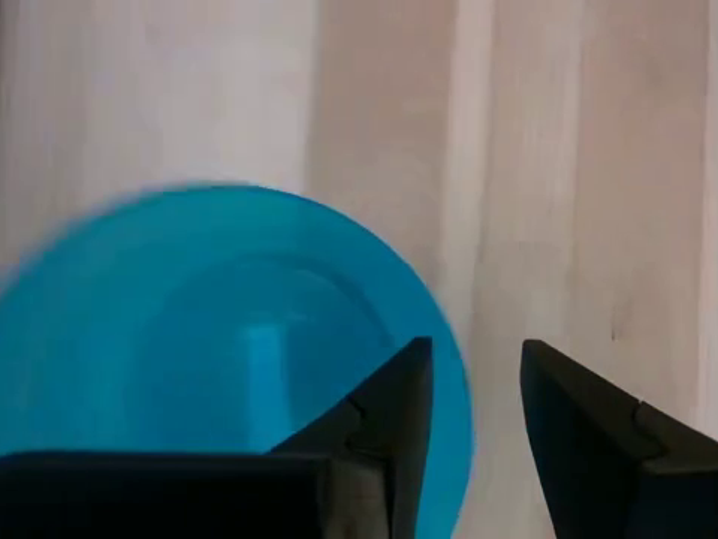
[request] Align with the blue bowl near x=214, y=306: left or right?
A. left
B. right
[reply] A. left
[request] How far must you still advance to be level with the blue bowl?
A. 6.8 cm
B. 2.3 cm
C. 4.0 cm
D. 11.7 cm
[reply] C. 4.0 cm
